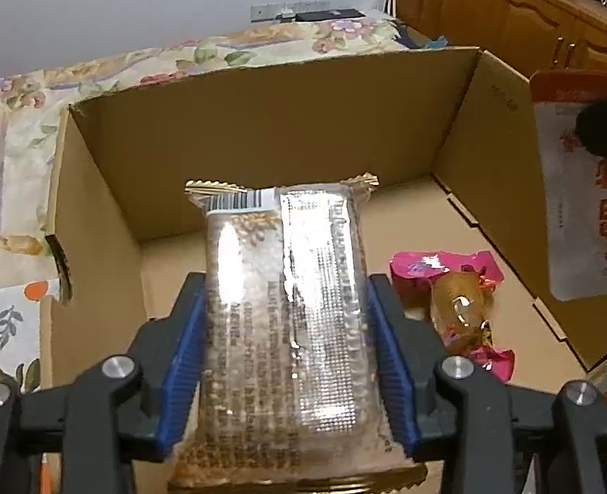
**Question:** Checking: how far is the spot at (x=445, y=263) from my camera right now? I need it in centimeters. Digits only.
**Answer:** 28.7

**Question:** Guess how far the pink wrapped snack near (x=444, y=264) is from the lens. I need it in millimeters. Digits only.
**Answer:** 285

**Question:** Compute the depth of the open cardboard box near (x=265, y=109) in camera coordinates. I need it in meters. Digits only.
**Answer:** 0.267

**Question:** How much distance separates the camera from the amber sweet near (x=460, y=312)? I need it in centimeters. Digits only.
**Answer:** 24.6

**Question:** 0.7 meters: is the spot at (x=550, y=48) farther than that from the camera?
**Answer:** yep

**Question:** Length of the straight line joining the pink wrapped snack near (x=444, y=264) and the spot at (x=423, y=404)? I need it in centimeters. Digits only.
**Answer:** 22.2

